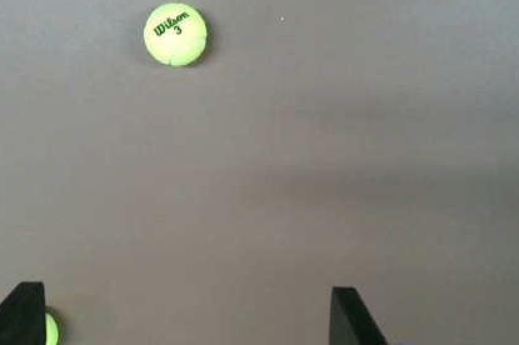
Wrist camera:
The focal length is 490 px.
Query: right of the claw: the tennis ball seen at [174, 34]?
Result: Nope
Query: What distance separates the tennis ball seen at [174, 34] from the camera, in millimeters?
Result: The tennis ball seen at [174, 34] has a depth from the camera of 511 mm.
